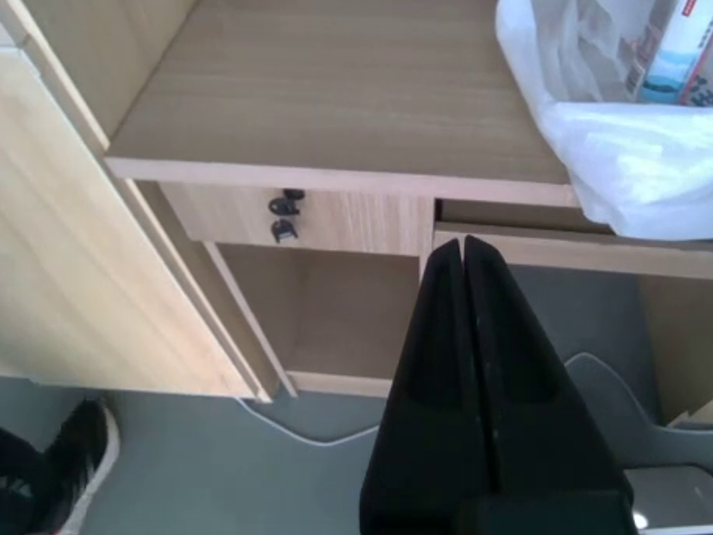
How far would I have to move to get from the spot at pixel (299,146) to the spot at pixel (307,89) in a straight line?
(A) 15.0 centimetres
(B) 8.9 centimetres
B
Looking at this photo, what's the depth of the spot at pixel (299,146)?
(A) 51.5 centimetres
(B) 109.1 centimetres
A
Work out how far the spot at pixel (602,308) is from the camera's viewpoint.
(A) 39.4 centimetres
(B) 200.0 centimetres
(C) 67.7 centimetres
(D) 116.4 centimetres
D
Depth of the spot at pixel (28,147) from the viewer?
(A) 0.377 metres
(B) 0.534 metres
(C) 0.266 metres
B
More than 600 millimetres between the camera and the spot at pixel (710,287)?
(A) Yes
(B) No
A
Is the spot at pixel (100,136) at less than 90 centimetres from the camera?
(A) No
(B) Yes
B
